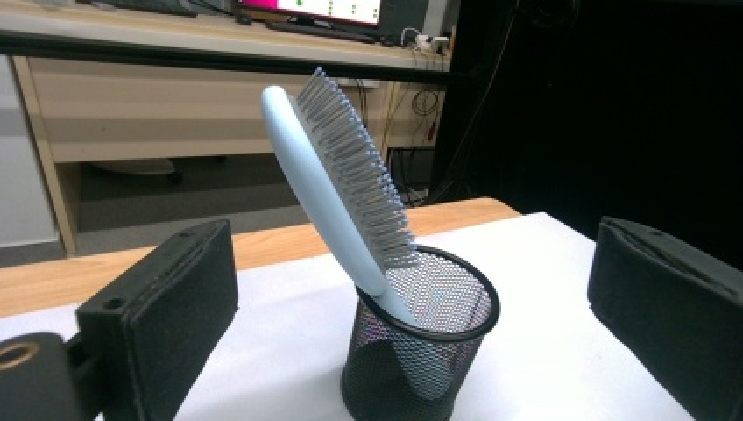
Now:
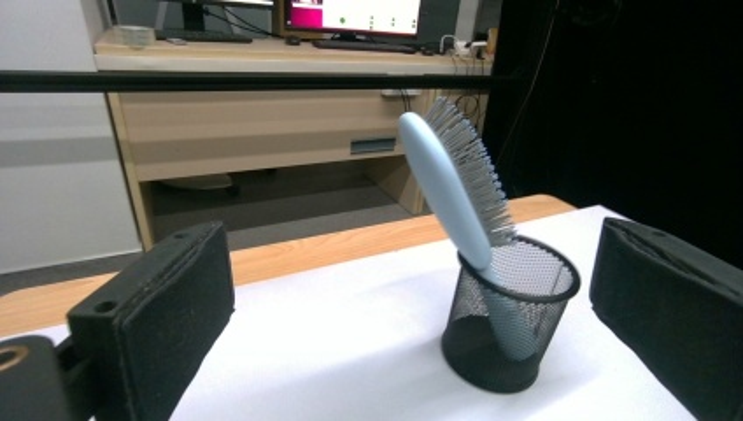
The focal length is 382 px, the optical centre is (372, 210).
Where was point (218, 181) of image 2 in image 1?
[157, 166]
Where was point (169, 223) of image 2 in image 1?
[97, 210]
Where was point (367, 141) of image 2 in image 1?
hidden
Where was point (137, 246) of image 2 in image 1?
[52, 235]
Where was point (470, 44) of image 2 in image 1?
[431, 39]
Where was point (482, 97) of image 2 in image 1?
[441, 93]
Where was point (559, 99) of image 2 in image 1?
[516, 100]
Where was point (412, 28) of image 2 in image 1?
[373, 18]
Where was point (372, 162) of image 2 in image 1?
hidden
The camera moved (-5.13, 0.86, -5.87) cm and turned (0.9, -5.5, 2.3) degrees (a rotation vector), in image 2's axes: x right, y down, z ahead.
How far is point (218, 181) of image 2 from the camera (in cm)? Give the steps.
Match in image 1: (157, 166)
Lens distortion: small
With the camera's turn undone = (157, 166) rotated by (-0.9, 5.5, -2.3) degrees = (202, 182)
Parallax in x = 202 - 218 = -16 px
Pixels from centre = 202 - 372 = -170 px
Depth = (focal length * move right - pixels from centre * move ahead) / parallax = (382 * (-5.13) - (-170) * (-5.87)) / (-16) = (-1959.66 - 997.9) / (-16) = -2957.56 / (-16) = 184.8 cm
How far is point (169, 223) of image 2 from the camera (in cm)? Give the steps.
Match in image 1: (97, 210)
Lens distortion: small
With the camera's turn undone = (97, 210) rotated by (-0.9, 5.5, -2.3) degrees = (149, 225)
Parallax in x = 149 - 169 = -20 px
Pixels from centre = 149 - 372 = -223 px
Depth = (focal length * move right - pixels from centre * move ahead) / parallax = (382 * (-5.13) - (-223) * (-5.87)) / (-20) = (-1959.66 - 1309.01) / (-20) = -3268.67 / (-20) = 163.4 cm
